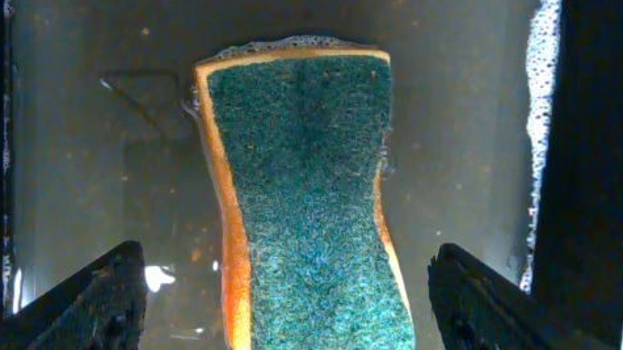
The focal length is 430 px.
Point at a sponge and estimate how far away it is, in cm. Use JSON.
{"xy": [293, 95], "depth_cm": 11.3}
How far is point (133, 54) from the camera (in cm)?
12.8
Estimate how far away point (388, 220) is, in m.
0.145
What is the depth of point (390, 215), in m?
0.145
